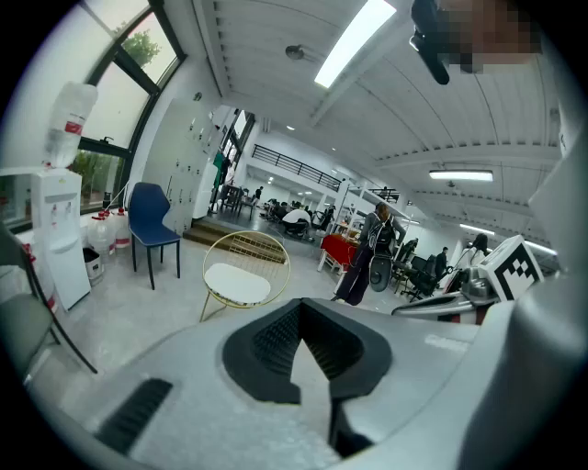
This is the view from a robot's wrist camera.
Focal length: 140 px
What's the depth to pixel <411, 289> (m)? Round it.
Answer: Estimated at 2.78 m.
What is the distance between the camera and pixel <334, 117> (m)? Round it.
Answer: The camera is 2.06 m from pixel <334, 117>.
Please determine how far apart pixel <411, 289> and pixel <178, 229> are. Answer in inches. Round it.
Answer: About 194 in apart.
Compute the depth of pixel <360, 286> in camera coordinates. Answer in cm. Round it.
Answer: Estimated at 169 cm.
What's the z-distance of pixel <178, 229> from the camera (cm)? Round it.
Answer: Looks like 167 cm.
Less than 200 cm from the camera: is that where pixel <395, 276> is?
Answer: No.
